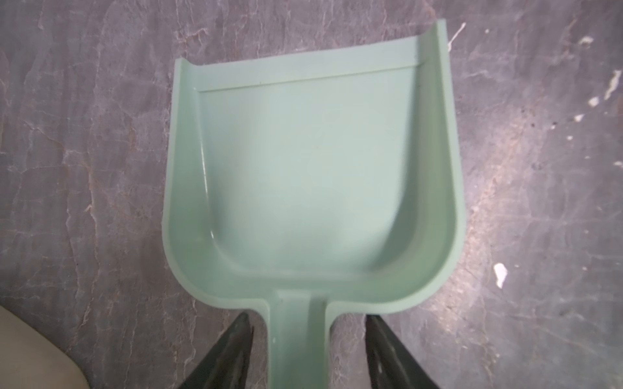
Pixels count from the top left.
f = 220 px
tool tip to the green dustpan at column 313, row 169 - 7 cm.
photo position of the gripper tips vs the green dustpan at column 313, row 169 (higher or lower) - Lower.
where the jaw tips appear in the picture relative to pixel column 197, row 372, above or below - Above.
